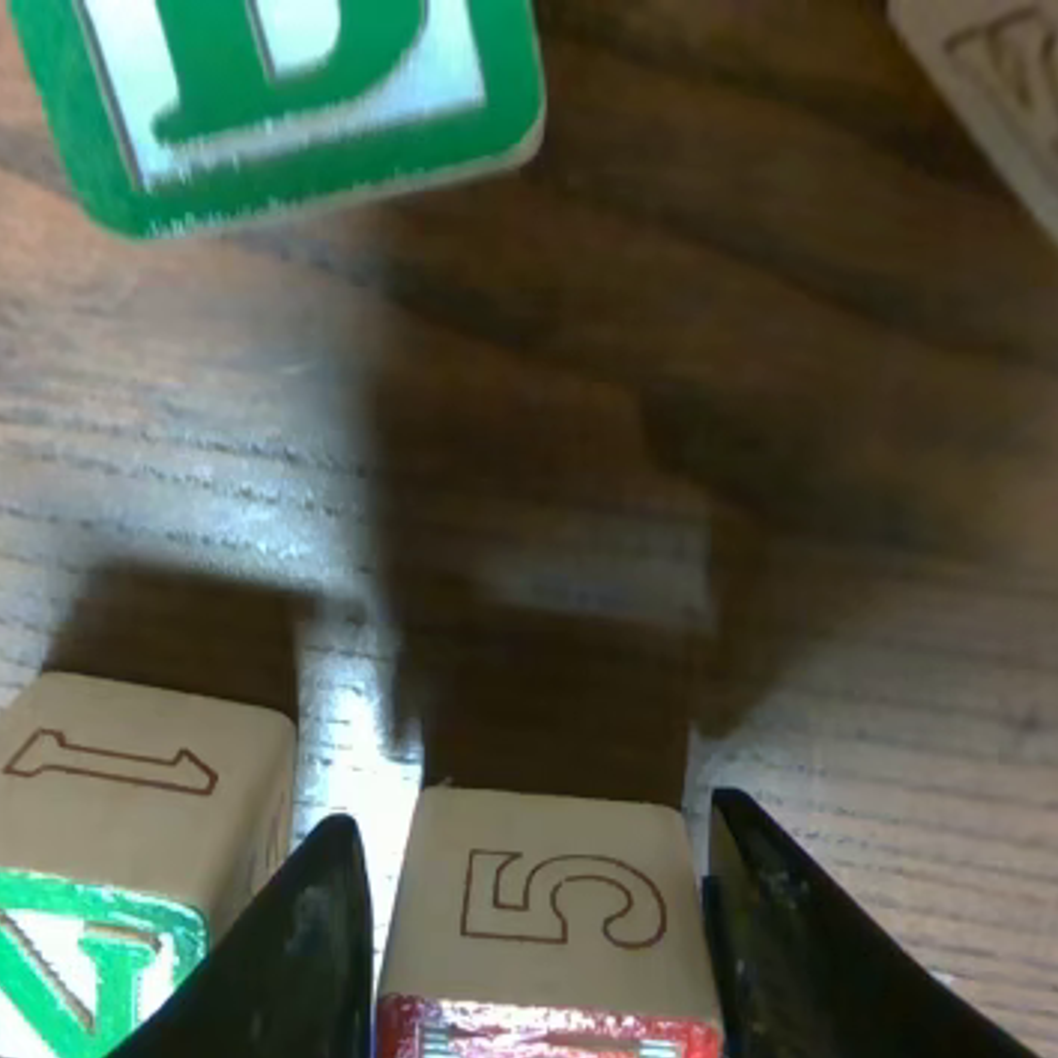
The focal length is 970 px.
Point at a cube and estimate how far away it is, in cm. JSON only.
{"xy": [79, 853], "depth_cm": 8.2}
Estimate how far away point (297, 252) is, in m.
0.090
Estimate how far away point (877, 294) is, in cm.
9.0
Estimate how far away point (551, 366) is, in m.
0.093
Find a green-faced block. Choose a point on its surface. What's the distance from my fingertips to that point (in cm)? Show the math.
Where the fingertips would meet: at (507, 889), depth ≈ 9.5 cm
Green-faced block: at (243, 109), depth ≈ 5.9 cm
Forward = object depth − fingertip depth = 5.9 − 9.5 = -3.6 cm
Right of the fingertips ≈ -1.6 cm
Down from the fingertips ≈ -6.1 cm
Straight-line distance = √(forward² + right² + down²) = √((-3.6)² + (-1.6)² + (-6.1)²) = 7.3 cm
